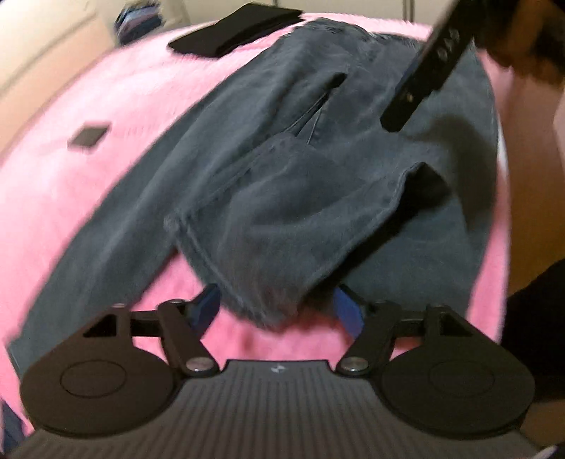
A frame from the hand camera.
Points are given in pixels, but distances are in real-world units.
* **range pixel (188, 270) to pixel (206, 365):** 19 cm
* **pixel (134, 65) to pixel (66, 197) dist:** 64 cm
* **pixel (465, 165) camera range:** 21 cm
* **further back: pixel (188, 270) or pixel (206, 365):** Pixel (188, 270)
